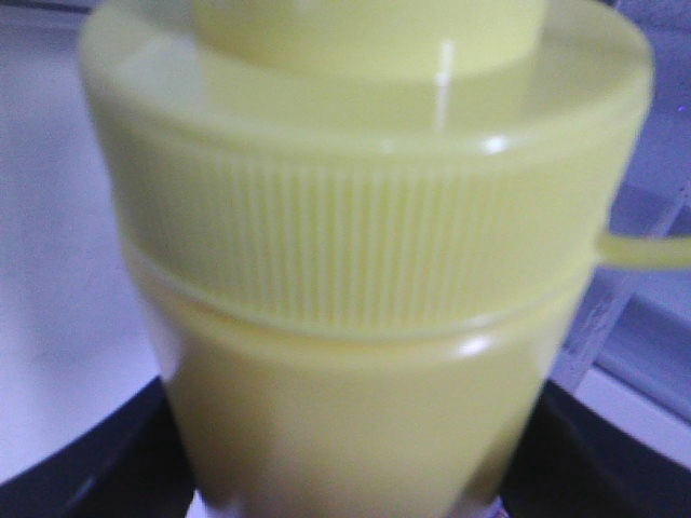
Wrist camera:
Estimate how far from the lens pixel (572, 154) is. 5.2 cm
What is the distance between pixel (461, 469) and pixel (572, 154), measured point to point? 4.3 cm
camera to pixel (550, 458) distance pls 7.0 cm
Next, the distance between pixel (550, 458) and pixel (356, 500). 2.7 cm
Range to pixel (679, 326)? 83.6 cm
